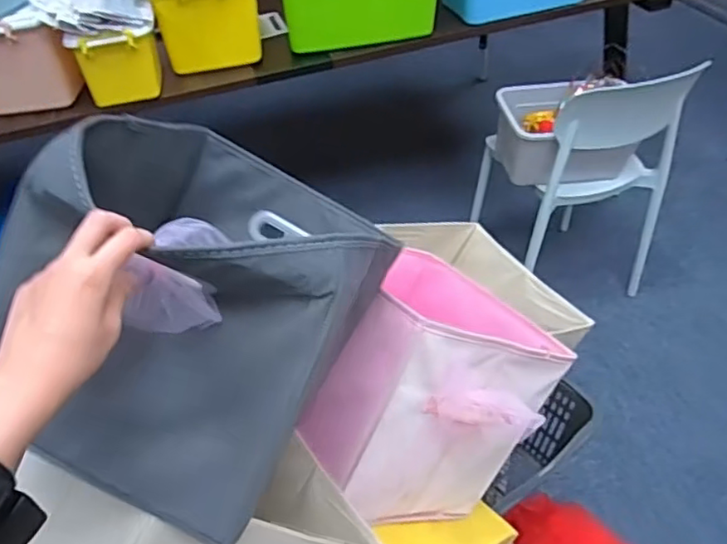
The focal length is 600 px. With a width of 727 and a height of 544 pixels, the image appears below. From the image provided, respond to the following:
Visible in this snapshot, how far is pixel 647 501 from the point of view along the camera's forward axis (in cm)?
147.1

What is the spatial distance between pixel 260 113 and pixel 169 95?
37.56 inches

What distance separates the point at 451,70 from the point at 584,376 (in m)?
1.533

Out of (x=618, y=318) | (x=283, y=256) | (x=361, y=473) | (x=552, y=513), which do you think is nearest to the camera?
(x=283, y=256)

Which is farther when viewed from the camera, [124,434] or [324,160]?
[324,160]

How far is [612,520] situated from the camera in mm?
1437

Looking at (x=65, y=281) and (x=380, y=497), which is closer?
(x=65, y=281)

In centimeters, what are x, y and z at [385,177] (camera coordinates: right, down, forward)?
(8.0, -43.7, 286.9)

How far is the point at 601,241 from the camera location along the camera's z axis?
2.062m

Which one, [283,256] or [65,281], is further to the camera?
[283,256]

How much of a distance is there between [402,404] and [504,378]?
0.136 meters

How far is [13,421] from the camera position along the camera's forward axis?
0.290 meters

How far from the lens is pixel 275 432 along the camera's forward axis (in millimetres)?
460

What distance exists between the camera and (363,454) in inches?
26.97

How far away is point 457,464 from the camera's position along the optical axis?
0.778 meters

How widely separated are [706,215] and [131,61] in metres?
1.904

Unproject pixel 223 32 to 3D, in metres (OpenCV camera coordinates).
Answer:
(-0.348, -0.581, 1.452)

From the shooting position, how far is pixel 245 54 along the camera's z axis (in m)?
1.509

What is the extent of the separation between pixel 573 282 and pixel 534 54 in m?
1.249

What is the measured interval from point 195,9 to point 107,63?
9.53 inches

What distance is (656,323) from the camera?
1.834 meters

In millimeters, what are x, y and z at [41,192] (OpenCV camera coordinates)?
(-245, -60, 430)

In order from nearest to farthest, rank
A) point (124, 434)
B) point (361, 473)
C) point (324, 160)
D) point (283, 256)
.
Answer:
point (283, 256), point (124, 434), point (361, 473), point (324, 160)
